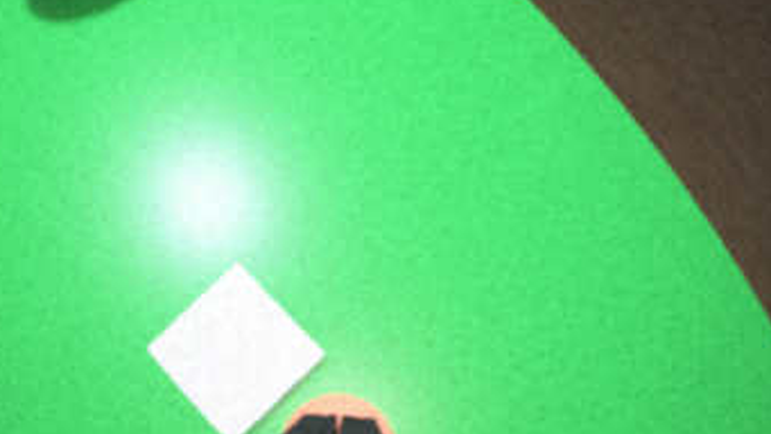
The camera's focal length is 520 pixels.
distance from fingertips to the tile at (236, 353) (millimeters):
124
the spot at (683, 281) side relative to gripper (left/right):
right
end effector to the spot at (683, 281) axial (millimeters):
150
